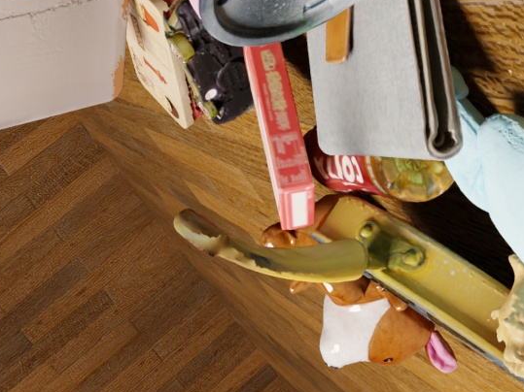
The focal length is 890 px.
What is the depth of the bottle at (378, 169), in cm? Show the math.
Endpoints: (305, 148), (451, 186)
Physical size ≈ 10.4 cm
Size in the image = √((451 - 305)² + (186 - 148)²) = 151 px
Distance from the camera = focal length · physical size / size in the image = 890 · 10.4 / 151 = 61.3 cm
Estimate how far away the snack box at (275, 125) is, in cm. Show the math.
Endpoints: (263, 46), (302, 227)
Physical size ≈ 13.5 cm
Size in the image = √((302 - 263)² + (227 - 46)²) = 185 px
Distance from the camera = focal length · physical size / size in the image = 890 · 13.5 / 185 = 64.9 cm
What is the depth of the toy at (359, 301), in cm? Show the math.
Endpoints: (330, 194), (443, 372)
Physical size ≈ 19.2 cm
Size in the image = √((443 - 330)² + (372 - 194)²) = 211 px
Distance from the camera = focal length · physical size / size in the image = 890 · 19.2 / 211 = 81.0 cm
